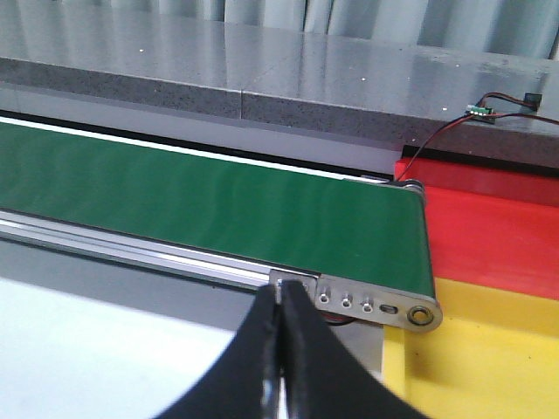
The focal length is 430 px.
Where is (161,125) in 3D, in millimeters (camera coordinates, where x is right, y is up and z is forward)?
(-170, 109, 634)

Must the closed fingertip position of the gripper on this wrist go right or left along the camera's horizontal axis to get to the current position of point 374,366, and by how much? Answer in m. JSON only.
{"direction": "right", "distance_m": 0.068}

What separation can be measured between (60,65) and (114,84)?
8.8cm

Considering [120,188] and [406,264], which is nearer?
[406,264]

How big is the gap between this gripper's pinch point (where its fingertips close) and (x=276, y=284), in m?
0.184

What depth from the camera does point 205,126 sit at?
617 mm

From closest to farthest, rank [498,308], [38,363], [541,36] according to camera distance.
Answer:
[38,363], [498,308], [541,36]

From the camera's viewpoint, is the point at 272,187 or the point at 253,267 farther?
the point at 272,187

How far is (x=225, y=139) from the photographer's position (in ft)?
2.038

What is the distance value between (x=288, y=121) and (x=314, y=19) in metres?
0.634

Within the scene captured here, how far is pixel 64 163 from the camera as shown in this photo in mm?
407

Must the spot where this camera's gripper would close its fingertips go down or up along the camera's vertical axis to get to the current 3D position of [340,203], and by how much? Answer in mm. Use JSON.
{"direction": "up", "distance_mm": 28}

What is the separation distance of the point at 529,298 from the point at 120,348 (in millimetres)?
317

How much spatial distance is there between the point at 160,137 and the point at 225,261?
397mm

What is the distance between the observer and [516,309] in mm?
350

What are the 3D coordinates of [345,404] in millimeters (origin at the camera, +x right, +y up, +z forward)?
(10, -30, 62)

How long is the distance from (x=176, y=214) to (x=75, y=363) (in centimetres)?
12.6

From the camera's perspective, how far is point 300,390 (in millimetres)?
68

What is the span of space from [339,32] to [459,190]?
687mm

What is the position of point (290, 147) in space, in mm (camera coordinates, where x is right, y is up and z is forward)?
(19, 73, 606)

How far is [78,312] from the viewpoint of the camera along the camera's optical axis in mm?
342

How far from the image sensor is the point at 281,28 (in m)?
1.118

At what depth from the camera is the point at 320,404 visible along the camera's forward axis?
0.063m

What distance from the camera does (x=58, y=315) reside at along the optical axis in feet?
1.106

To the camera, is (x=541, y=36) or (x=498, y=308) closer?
(x=498, y=308)

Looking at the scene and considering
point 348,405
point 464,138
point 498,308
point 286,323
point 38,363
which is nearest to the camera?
point 348,405

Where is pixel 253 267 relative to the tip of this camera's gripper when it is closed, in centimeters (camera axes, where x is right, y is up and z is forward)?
(-1.9, -1.6, 18.3)
